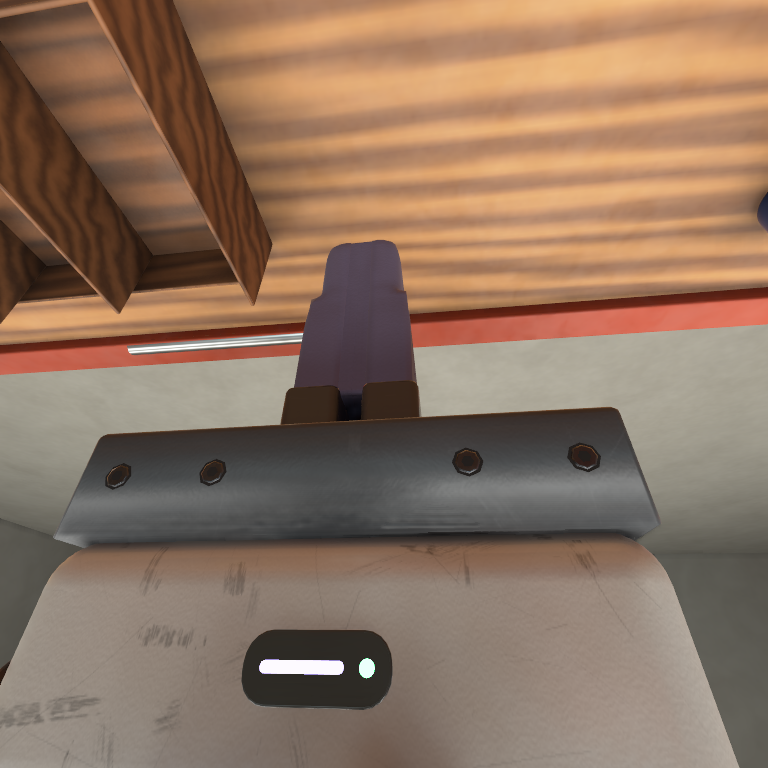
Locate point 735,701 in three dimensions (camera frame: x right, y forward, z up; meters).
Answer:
(3.496, 3.933, -3.158)

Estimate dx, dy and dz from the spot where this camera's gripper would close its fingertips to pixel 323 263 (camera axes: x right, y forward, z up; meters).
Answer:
(-0.053, 0.245, 0.084)

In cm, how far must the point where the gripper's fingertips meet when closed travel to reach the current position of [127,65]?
17.8

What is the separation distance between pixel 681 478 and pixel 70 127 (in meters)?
3.641

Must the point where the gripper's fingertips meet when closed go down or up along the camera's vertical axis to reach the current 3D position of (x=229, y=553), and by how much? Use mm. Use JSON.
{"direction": "down", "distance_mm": 56}

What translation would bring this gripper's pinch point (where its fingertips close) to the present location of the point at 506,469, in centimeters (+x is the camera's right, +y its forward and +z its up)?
(2.3, -6.6, -4.3)

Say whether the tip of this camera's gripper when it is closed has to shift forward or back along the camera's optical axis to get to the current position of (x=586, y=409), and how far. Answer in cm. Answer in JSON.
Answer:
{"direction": "back", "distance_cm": 6.2}

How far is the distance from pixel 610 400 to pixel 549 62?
2.137 m

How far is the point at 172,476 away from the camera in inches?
2.70

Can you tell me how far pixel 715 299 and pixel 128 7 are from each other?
49.5 centimetres

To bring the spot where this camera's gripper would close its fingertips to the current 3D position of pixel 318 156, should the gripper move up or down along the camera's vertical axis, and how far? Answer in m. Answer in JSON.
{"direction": "up", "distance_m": 0.139}

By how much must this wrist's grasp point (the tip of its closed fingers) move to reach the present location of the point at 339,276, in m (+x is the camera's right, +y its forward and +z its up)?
(-0.008, -0.024, -0.002)

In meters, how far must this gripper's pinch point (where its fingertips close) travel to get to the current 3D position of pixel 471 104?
0.218

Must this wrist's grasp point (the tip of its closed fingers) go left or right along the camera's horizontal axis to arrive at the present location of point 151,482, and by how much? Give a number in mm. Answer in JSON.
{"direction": "left", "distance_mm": 36}

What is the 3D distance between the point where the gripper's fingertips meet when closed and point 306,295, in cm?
29.5

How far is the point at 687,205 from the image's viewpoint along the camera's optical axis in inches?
12.57

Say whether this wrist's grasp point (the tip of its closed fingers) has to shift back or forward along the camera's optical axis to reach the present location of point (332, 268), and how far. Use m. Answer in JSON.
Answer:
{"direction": "back", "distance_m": 0.021}

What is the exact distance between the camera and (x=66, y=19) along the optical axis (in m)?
0.232

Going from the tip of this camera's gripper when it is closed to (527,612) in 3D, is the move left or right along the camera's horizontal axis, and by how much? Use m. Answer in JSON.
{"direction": "right", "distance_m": 0.022}

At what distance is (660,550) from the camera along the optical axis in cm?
462.5
